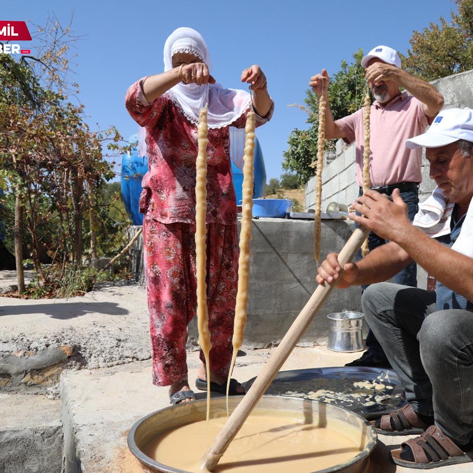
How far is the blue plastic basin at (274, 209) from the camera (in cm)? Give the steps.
Endpoints: (252, 207), (290, 208)
Actual span ≈ 32.3 cm
Span in the image = √((290 − 252)² + (208 − 207)²) = 38 px
Focal length ≈ 520 px
Distance = focal length × actual span ÷ span in the image = 520 × 32.3 ÷ 38 = 442.0 cm
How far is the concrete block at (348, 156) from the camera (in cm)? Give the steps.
Endpoints: (345, 144), (345, 167)
Actual span ≈ 29.6 cm
Span in the image = 167 − 144 = 23 px
Distance = focal length × actual span ÷ span in the image = 520 × 29.6 ÷ 23 = 669.2 cm
